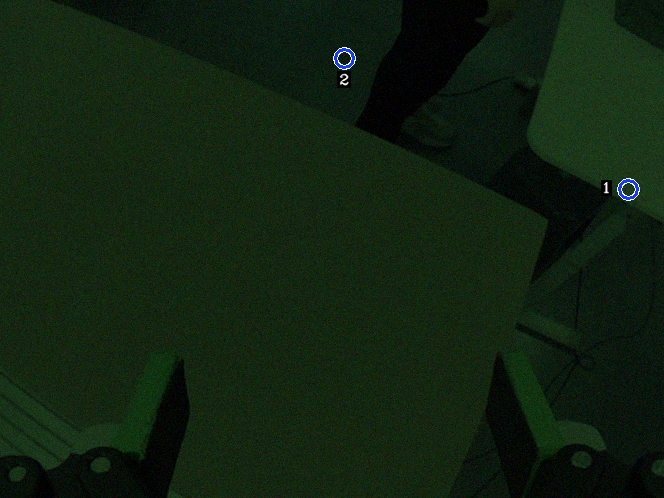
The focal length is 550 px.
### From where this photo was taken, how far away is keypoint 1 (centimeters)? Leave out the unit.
88.9

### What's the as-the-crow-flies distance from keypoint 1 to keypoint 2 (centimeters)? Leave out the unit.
145.7

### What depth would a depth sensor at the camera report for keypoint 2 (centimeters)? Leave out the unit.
209.6

